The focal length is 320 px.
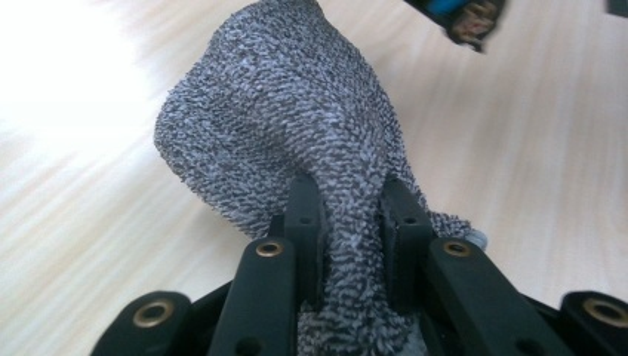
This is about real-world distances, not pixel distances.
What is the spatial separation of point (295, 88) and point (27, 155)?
0.20 m

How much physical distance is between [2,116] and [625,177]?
1.314 ft

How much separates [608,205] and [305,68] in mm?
212

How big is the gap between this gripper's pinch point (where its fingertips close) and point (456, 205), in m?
0.10

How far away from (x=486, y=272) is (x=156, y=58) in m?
0.26

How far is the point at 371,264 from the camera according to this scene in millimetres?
74

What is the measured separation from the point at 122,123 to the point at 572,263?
278 millimetres

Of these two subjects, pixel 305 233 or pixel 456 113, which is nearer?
pixel 305 233

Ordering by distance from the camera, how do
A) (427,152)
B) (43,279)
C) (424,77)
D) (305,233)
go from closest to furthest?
1. (305,233)
2. (43,279)
3. (427,152)
4. (424,77)

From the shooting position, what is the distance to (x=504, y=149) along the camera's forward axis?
0.21 meters

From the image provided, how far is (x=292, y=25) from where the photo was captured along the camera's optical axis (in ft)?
0.33

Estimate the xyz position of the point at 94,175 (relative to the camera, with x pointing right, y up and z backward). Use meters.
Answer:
(-0.128, 0.002, -0.185)

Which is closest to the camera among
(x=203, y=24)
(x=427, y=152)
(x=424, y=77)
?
(x=427, y=152)

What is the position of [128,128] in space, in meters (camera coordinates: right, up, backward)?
(-0.119, 0.032, -0.204)

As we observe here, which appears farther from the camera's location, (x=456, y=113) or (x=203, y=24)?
(x=203, y=24)

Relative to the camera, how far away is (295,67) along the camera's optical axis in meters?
0.09

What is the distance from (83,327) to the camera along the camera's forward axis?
14.4cm

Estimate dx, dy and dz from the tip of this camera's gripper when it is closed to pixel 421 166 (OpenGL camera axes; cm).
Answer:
(5.7, 1.5, -8.7)

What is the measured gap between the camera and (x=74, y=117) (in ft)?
0.68

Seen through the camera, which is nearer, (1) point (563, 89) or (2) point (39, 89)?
(2) point (39, 89)

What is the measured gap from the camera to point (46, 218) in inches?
6.69

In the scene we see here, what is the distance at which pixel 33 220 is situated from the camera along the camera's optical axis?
0.555 ft

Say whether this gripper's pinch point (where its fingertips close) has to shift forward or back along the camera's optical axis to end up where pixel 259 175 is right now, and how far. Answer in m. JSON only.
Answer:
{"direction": "back", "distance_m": 0.020}

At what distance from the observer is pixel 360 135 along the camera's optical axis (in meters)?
0.09

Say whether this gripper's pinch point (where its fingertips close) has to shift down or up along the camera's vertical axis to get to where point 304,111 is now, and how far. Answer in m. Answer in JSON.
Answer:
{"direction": "up", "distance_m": 0.025}

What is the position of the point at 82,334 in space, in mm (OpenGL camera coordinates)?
(-104, -70, -143)
